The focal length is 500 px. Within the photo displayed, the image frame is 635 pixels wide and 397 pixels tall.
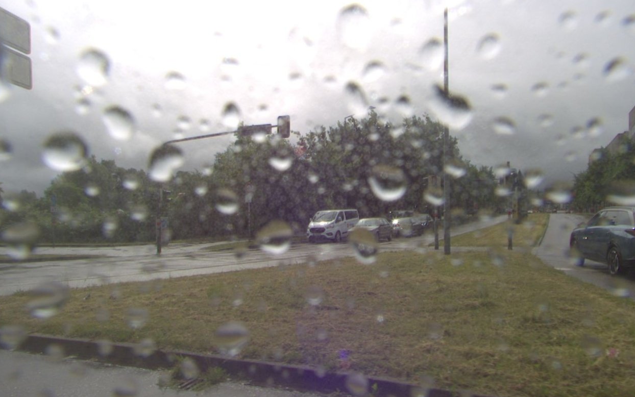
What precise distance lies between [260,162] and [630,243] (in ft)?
96.8

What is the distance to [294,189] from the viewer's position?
127 feet

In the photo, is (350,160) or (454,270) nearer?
(454,270)

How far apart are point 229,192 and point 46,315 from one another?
34.5m

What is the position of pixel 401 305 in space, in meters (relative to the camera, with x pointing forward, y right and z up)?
(7.31, 1.24, -1.51)

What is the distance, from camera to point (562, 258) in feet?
56.0

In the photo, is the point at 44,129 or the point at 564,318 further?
the point at 44,129

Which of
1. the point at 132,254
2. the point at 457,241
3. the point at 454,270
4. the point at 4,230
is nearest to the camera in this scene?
the point at 454,270

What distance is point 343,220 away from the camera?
31904 millimetres

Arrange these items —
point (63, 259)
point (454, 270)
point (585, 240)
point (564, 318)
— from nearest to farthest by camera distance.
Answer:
point (564, 318) < point (454, 270) < point (585, 240) < point (63, 259)

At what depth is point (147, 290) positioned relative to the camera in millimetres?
9058

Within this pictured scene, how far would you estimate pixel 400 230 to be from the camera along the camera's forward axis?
34.1 metres

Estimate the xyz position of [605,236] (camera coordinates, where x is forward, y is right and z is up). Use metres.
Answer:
(12.72, 7.30, -0.91)

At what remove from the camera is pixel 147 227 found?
33.2m

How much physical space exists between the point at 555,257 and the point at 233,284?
12.8 meters

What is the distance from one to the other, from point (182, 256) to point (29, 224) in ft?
58.0

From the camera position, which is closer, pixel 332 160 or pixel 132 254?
pixel 132 254

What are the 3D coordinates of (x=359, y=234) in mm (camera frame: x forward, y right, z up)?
(28425, 2362, -1981)

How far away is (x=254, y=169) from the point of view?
3571cm

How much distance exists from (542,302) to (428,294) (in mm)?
1755

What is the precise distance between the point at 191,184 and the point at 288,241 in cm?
869

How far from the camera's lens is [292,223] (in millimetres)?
44654

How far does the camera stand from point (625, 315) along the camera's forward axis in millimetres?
6583
